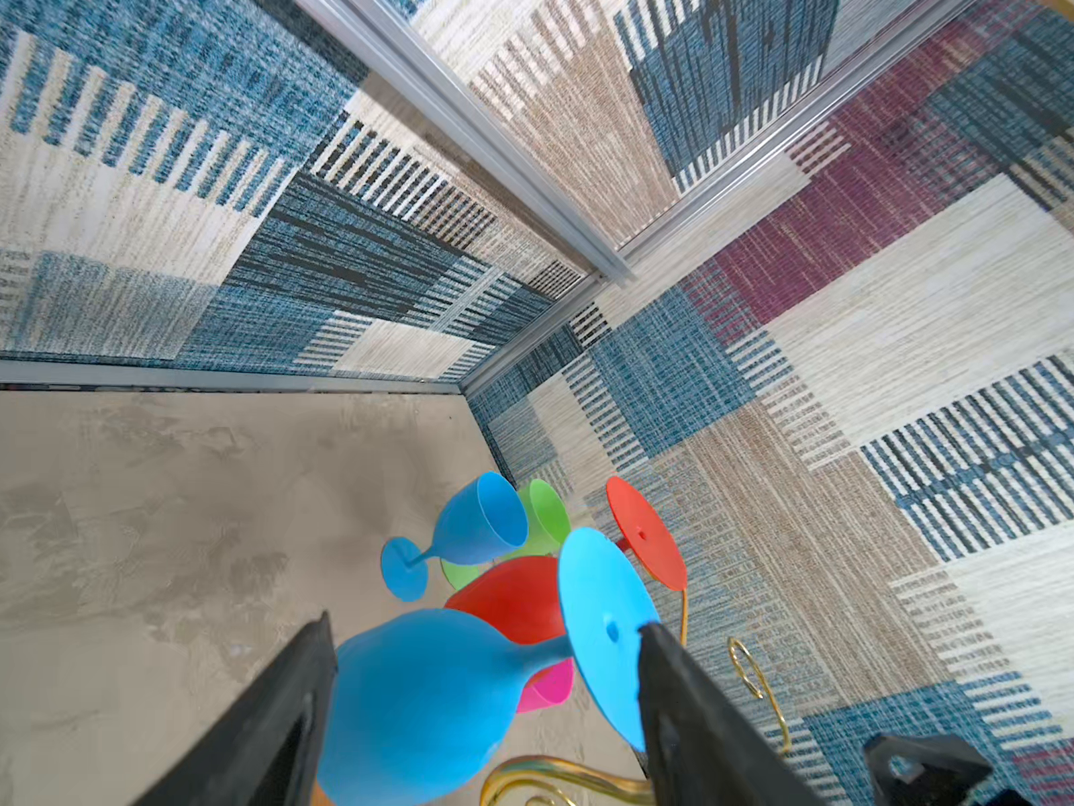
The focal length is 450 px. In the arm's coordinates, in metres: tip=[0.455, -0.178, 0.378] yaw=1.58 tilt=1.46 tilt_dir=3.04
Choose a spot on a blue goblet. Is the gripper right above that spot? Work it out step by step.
Blue goblet: at (480, 530)
Where the gripper would land: below the picture
Error right in the picture ~ 0.200 m
Error up in the picture ~ 0.254 m
Picture right, in the arm's axes = (cos(yaw), sin(yaw)) = (cos(1.58), sin(1.58)) = (-0.009, 1.000)
Picture up, in the arm's axes = (-sin(yaw), cos(yaw)) = (-1.000, -0.009)
Move = error right * picture right + error up * picture up = 0.200 * (-0.009, 1.000) + 0.254 * (-1.000, -0.009) = (-0.256, 0.198) m
Goal = tip + move = (0.455, -0.178) + (-0.256, 0.198) = (0.199, 0.020) m
Length of the move = sqrt((-0.256)**2 + 0.198**2) = 0.324 m
Lined up (within 0.02 m)? 0.324 >= 0.02, so no
